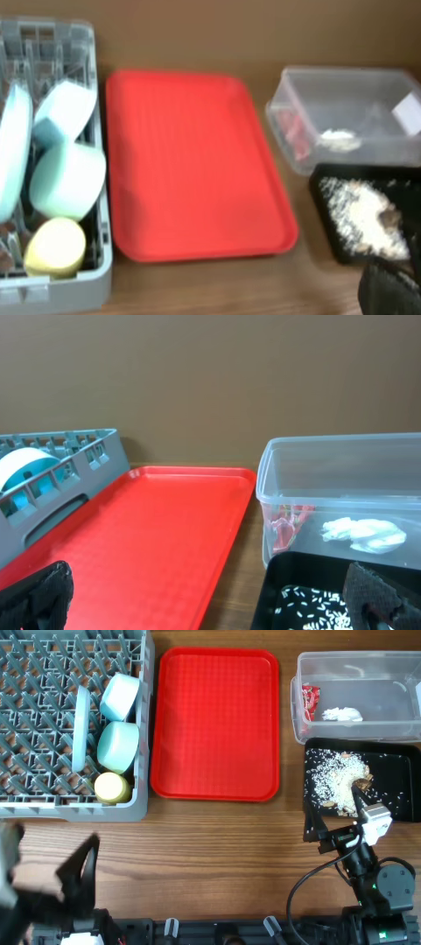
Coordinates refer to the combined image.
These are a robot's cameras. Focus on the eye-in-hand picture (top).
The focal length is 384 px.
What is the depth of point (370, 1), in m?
0.825
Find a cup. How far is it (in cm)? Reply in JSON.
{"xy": [55, 245], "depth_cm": 43.8}
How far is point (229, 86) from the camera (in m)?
0.824
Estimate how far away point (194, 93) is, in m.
0.794
